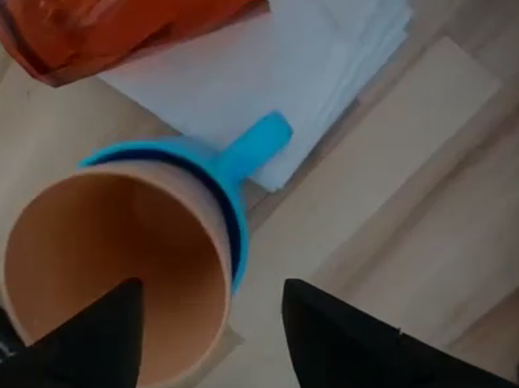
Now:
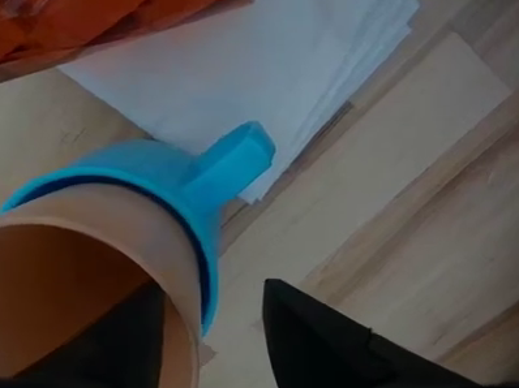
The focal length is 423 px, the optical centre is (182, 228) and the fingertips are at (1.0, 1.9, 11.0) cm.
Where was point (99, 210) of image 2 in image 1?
[151, 169]
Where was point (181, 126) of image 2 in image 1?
[208, 125]
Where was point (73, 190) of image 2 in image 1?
[127, 160]
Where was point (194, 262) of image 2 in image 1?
[226, 232]
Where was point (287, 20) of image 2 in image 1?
[299, 28]
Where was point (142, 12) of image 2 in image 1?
[177, 23]
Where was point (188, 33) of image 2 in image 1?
[212, 44]
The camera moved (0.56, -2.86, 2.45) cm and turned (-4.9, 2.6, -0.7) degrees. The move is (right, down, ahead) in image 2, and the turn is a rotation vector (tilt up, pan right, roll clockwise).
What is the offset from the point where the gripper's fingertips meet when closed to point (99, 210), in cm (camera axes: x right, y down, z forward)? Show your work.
Match in image 1: (151, 169)
Lens distortion: small
Corrected for the turn = (151, 169) rotated by (4.9, -2.6, 0.7) degrees = (132, 131)
Disparity in y = 131 − 210 = -79 px
Pixels from centre = 131 − 228 = -97 px
Depth = (focal length × move down − pixels from centre × move ahead) / disparity = (423 × (-2.86) − (-97) × 2.45) / (-79) = (-1209.78 − (-237.65)) / (-79) = -972.13 / (-79) = 12.3 cm
Right of the camera = (x − centre x) × depth / focal length = (99 − 182) × 12.3 / 423 = -2.4 cm
Down from the camera = (y − centre y) × depth / focal length = (210 − 228) × 12.3 / 423 = -0.5 cm
Offset = (right, down, depth) − fingertips = (-2.4, -0.5, 12.3) − (1.0, 1.9, 11.0) = (-3.4, -2.4, 1.3) cm
Between the fingers? no
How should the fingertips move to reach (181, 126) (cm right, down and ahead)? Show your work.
Match in image 1: (208, 125)
Lens distortion: small
Corrected for the turn = (208, 125) rotated by (4.9, -2.6, 0.7) degrees = (191, 86)
Disparity in y = 86 − 126 = -40 px
Pixels from centre = 86 − 228 = -142 px
Depth = (focal length × move down − pixels from centre × move ahead) / disparity = (423 × (-2.86) − (-142) × 2.45) / (-40) = (-1209.78 − (-347.9)) / (-40) = -861.88 / (-40) = 21.5 cm
Right of the camera = (x − centre x) × depth / focal length = (181 − 182) × 21.5 / 423 = -0.1 cm
Down from the camera = (y − centre y) × depth / focal length = (126 − 228) × 21.5 / 423 = -5.2 cm
Offset = (right, down, depth) − fingertips = (-0.1, -5.2, 21.5) − (1.0, 1.9, 11.0) = (-1.1, -7.1, 10.5) cm
Between the fingers? no
